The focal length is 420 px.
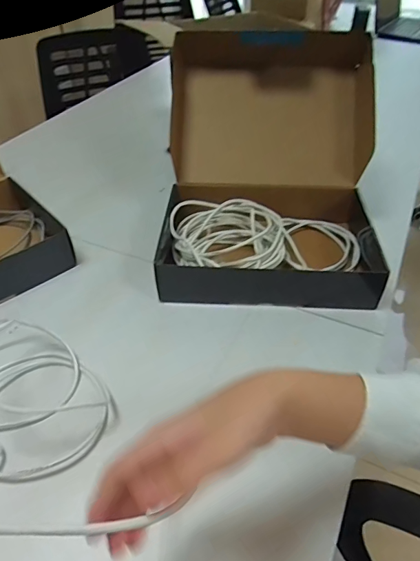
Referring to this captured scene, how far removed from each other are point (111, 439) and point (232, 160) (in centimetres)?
61.1

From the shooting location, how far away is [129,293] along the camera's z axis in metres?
0.666

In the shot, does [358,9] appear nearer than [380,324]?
No

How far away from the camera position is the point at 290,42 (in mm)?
733

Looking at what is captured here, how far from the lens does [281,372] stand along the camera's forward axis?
12.04 inches

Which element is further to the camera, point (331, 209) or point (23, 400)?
point (331, 209)

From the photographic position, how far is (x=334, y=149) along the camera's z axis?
0.778 m

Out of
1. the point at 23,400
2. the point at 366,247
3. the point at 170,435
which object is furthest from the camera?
the point at 366,247

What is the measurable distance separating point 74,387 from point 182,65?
0.570 m

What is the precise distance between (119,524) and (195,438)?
0.066 meters

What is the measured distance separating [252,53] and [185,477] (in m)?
0.734

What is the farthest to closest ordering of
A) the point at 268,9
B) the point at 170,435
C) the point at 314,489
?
the point at 268,9 > the point at 314,489 > the point at 170,435

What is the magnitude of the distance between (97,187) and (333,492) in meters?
0.660

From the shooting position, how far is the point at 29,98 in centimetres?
191.6

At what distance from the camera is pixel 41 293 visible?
673 millimetres

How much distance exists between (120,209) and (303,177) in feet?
1.211

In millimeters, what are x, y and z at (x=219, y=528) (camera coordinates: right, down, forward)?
(9, 241, 408)

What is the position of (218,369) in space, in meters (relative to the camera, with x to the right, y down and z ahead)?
(0.012, 0.129, 0.609)

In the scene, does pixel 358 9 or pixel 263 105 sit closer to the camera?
pixel 263 105

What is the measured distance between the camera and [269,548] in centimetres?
39.8

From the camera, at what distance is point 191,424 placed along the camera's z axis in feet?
0.920

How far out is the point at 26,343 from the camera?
593 millimetres

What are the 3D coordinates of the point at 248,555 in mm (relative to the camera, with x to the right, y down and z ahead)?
(37, 261, 398)
